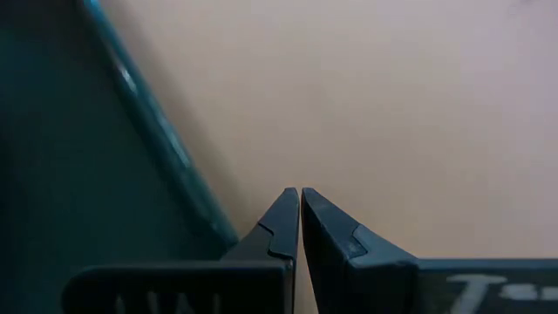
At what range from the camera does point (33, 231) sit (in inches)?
5.66

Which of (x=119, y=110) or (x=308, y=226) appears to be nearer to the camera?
(x=308, y=226)

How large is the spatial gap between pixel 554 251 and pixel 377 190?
7.0 cm

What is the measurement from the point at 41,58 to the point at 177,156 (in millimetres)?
96

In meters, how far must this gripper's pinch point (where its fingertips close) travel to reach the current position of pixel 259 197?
0.028

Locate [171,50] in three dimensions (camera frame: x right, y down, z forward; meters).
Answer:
(-0.057, -0.059, 0.154)

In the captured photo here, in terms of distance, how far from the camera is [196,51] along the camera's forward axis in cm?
15.2

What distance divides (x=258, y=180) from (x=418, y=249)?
0.247 feet

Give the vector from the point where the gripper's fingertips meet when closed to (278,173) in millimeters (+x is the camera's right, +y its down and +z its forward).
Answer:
(-9, -11, 24)

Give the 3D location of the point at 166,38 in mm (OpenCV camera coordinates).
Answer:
(-60, -66, 156)

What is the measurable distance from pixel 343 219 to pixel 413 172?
0.063 m

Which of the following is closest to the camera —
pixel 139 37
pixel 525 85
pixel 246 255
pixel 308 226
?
pixel 246 255

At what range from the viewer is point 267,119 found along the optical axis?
0.139 metres

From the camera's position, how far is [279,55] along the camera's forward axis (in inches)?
5.69

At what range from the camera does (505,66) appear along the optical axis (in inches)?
4.93

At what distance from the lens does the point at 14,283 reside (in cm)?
14.3

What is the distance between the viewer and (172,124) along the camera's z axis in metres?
0.143

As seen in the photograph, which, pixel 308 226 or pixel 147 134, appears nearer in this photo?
pixel 308 226

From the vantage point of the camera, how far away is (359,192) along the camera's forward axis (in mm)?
126

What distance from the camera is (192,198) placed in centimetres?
13.4

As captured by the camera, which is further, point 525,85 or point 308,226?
point 525,85

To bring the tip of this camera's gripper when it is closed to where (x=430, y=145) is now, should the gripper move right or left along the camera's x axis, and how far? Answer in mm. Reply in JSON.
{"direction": "right", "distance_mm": 58}

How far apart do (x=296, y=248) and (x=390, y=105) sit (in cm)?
9.4

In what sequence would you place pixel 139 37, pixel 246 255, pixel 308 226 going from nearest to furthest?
1. pixel 246 255
2. pixel 308 226
3. pixel 139 37

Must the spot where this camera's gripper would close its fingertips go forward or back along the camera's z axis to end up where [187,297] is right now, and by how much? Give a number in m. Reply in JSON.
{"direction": "back", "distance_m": 0.074}

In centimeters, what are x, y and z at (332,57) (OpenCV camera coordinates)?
(2.8, -5.0, 14.0)

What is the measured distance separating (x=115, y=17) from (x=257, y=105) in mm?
103
